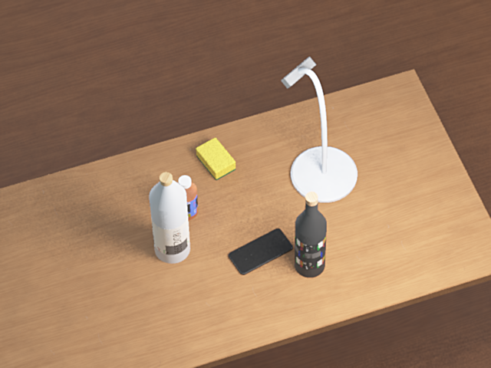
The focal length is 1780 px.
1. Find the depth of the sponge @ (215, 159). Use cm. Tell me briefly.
About 453 centimeters from the camera.
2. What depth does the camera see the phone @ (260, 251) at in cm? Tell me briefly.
About 441 centimeters.
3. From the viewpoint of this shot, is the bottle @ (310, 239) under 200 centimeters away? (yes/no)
no
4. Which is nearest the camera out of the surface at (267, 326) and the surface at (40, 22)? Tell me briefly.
Should be the surface at (267, 326).
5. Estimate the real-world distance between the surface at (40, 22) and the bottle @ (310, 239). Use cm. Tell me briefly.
182 centimeters
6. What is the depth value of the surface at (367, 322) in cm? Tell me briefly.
Its depth is about 508 centimeters.
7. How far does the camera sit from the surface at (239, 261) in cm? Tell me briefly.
The surface at (239, 261) sits about 439 centimeters away.
